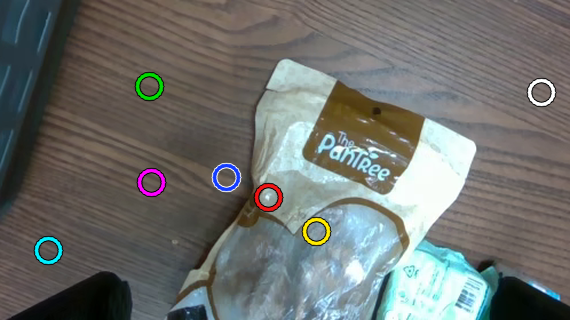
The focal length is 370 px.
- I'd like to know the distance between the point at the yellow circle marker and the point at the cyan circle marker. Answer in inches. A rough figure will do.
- 8 inches or so.
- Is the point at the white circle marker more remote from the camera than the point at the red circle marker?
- Yes
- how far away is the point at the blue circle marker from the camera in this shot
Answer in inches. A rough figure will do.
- Close to 11 inches.
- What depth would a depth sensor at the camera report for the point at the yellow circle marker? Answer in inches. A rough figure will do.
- Roughly 10 inches from the viewpoint.
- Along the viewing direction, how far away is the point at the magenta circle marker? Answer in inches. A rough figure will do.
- It's roughly 11 inches from the lens.
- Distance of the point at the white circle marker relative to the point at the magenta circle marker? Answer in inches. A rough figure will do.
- roughly 12 inches
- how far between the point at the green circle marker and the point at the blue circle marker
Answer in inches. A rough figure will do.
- Around 3 inches.
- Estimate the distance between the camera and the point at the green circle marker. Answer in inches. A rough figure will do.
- Estimated at 11 inches.
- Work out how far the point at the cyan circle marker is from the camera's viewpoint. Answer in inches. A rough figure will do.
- The depth is 11 inches.
